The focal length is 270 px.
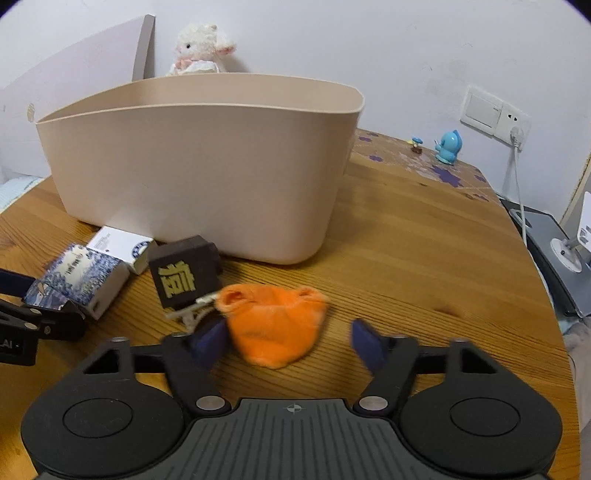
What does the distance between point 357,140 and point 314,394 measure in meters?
0.457

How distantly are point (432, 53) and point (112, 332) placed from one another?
2.153ft

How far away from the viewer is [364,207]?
28.9 cm

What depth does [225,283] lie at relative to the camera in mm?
193

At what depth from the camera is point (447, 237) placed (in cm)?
26.6

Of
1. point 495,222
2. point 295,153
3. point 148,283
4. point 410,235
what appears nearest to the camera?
point 295,153

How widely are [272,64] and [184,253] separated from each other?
55.6 cm

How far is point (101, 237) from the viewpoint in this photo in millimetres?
192

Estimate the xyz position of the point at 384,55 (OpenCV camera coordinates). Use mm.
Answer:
(186, -414, 427)

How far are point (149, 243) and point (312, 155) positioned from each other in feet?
0.463

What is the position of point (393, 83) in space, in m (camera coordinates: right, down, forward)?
(0.208, -0.364, 0.460)

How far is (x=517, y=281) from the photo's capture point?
22.5 centimetres

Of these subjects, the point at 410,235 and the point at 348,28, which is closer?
the point at 410,235

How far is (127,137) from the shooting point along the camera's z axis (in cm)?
13.6

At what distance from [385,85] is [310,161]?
0.487 m

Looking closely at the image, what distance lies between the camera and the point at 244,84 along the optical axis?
0.920 feet

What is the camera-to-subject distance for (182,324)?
0.533 ft

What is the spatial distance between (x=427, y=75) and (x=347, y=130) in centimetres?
48.6

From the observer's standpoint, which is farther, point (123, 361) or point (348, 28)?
point (348, 28)

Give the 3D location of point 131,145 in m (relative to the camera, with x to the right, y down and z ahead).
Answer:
(-0.100, -0.071, 0.140)

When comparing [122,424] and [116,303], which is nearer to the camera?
[122,424]

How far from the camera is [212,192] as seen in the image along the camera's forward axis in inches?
6.25

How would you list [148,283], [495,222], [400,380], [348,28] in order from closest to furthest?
[400,380], [148,283], [495,222], [348,28]
